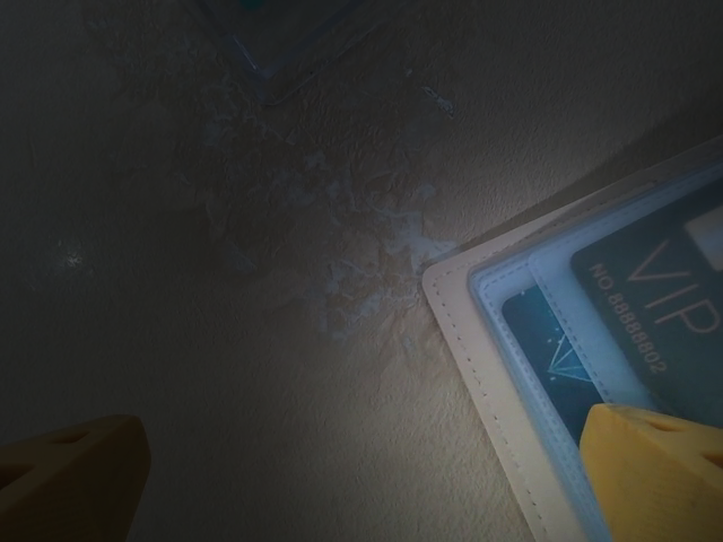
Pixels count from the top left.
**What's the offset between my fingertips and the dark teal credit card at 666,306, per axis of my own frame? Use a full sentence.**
My fingers reach the dark teal credit card at 666,306 once I move 6.2 cm to the right, 2.6 cm up and 0.7 cm forward.

